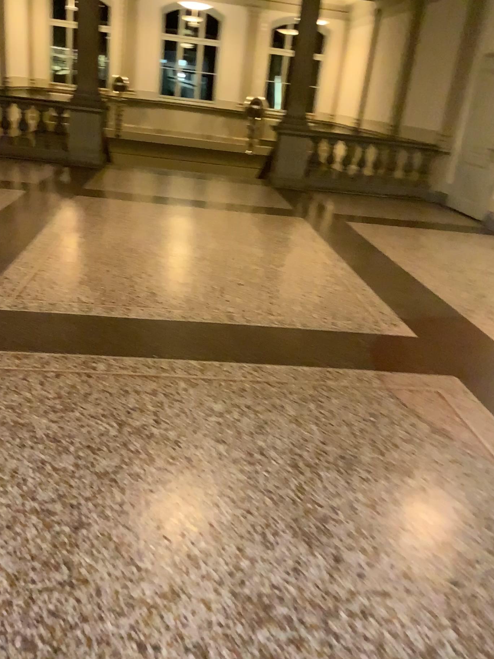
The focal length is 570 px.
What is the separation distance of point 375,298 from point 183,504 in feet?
9.30

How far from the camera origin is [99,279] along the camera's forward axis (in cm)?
404

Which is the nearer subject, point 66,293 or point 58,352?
point 58,352

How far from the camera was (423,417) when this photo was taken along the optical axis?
2.75 metres

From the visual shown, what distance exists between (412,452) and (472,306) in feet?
7.77

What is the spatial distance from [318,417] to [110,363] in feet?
3.54

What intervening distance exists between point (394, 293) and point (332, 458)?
2.53 meters

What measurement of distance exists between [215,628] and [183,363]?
1.62m

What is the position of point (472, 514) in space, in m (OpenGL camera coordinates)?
(0.83, -0.68, -2.12)

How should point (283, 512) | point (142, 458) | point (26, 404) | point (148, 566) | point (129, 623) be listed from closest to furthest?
point (129, 623) → point (148, 566) → point (283, 512) → point (142, 458) → point (26, 404)

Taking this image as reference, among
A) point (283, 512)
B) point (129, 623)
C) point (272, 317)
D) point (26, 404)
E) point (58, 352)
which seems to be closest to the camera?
point (129, 623)

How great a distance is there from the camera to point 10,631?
1455mm

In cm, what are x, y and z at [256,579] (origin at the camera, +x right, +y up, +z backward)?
(3, -74, -170)

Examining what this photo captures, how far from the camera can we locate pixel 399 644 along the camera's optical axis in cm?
157

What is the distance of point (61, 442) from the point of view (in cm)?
222

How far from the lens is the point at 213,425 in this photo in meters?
2.45

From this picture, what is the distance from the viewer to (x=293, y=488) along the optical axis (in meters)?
2.12

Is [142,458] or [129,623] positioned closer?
[129,623]

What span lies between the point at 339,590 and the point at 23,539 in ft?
3.16

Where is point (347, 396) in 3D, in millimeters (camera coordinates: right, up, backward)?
(503, -332, -2866)

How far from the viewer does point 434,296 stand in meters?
4.57

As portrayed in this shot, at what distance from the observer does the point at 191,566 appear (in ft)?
5.63

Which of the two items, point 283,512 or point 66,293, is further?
point 66,293
